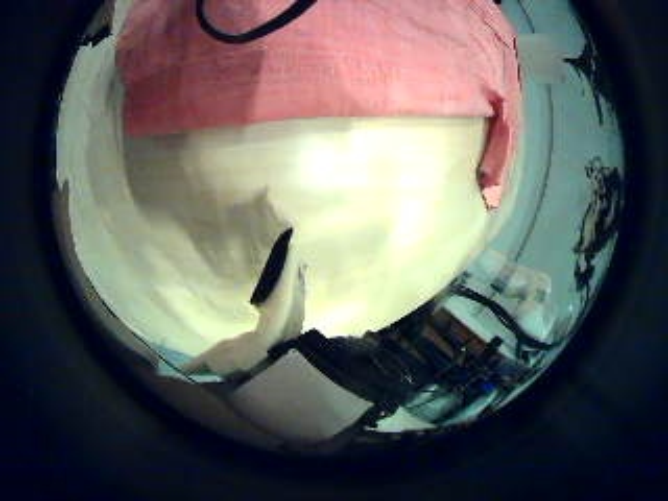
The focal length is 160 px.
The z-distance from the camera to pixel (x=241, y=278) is 7.3 cm.
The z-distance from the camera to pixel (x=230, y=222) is 6.6 cm.
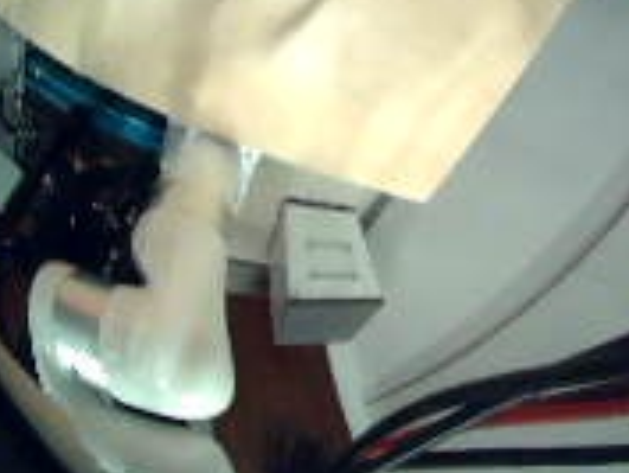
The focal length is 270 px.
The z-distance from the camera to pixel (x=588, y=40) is 33.8 cm.
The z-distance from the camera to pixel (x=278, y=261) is 131.4 cm.
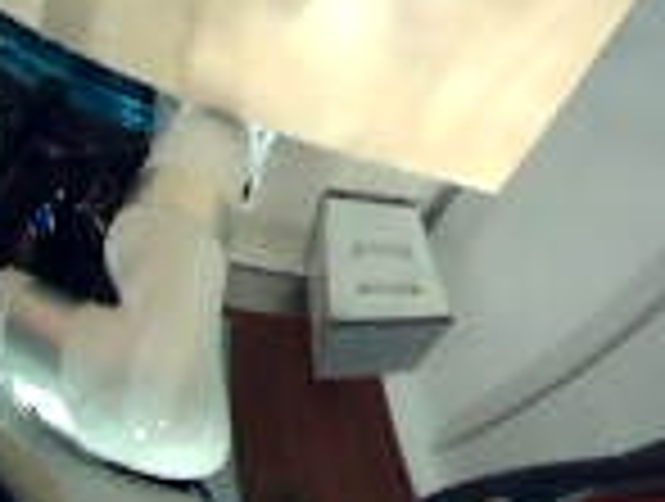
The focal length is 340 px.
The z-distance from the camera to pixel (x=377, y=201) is 134.6 cm.
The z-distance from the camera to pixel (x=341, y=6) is 23.5 cm.
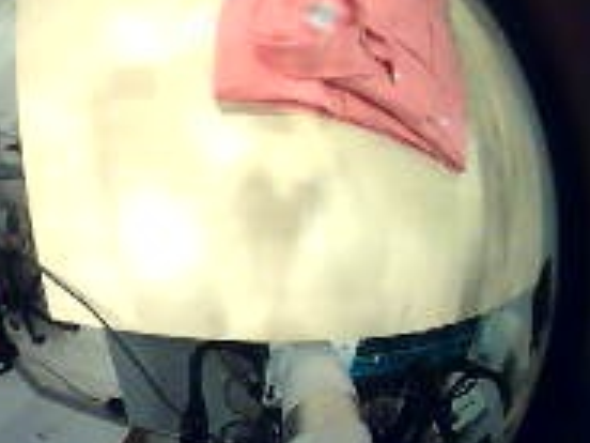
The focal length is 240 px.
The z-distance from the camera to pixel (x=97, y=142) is 23.0 cm.
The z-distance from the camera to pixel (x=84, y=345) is 90.9 cm.
